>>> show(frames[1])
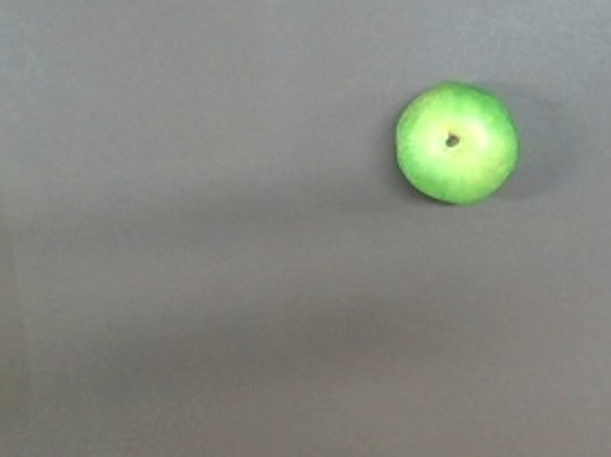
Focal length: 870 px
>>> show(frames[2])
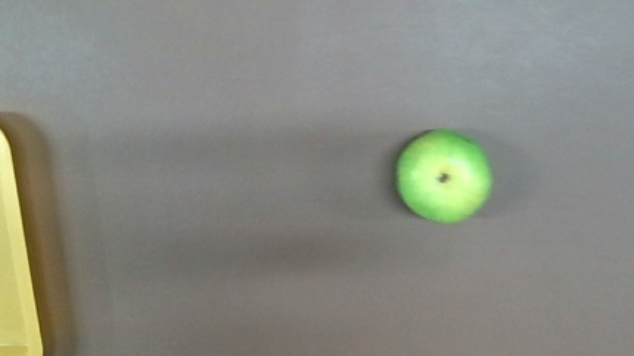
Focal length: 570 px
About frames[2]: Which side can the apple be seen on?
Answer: right
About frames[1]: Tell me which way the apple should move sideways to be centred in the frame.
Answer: left
